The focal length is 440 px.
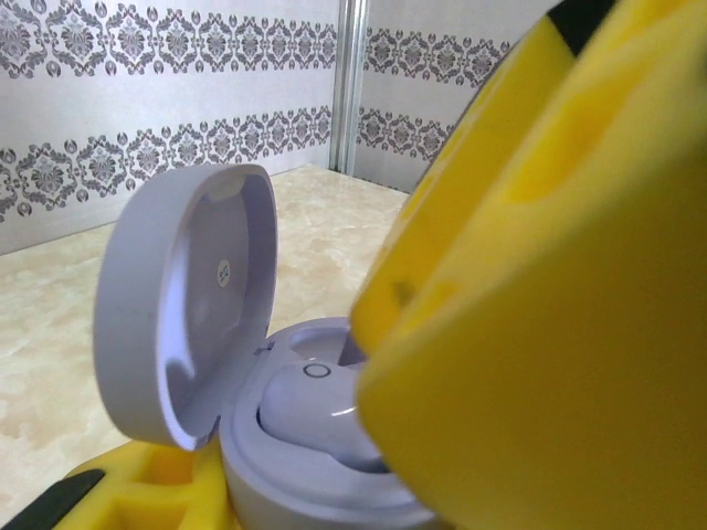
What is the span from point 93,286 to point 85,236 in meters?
0.114

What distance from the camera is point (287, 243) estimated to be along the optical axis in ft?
1.730

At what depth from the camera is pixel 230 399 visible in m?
0.070

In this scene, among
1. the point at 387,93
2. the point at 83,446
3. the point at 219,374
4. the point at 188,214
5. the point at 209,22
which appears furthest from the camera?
the point at 387,93

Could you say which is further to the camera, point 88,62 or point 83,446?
point 88,62

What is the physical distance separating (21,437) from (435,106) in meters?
0.699

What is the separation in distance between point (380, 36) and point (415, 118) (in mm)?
151

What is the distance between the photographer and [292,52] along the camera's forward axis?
68.6cm

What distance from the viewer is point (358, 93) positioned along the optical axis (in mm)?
804

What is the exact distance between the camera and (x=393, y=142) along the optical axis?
2.640 feet

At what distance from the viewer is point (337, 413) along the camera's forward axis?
0.061 m

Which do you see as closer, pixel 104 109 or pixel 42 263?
pixel 42 263

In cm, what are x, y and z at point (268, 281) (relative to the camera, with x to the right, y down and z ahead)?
(-1.8, 0.3, 10.0)

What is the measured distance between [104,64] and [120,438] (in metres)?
0.403

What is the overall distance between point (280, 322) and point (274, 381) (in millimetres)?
325

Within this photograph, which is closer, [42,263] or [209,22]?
[42,263]

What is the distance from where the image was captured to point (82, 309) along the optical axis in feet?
1.246

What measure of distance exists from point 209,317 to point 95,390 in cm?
27.7

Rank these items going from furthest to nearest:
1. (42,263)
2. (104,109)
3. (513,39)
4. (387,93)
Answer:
(387,93), (513,39), (104,109), (42,263)

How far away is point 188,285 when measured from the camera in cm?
7.3

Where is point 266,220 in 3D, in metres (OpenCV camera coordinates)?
(-0.017, -0.011, 0.096)

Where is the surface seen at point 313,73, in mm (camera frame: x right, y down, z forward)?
(-56, -335, 742)

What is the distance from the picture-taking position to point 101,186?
0.509m
